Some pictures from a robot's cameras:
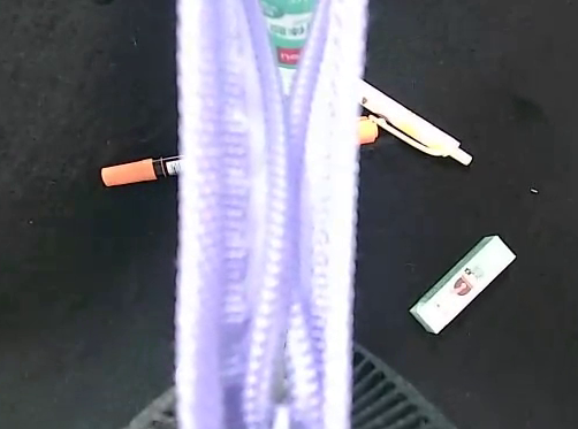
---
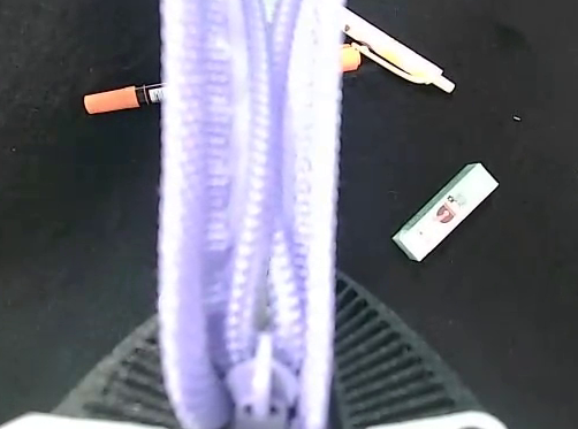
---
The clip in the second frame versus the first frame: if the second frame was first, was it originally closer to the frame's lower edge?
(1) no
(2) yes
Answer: 1
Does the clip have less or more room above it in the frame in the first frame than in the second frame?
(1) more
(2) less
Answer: 1
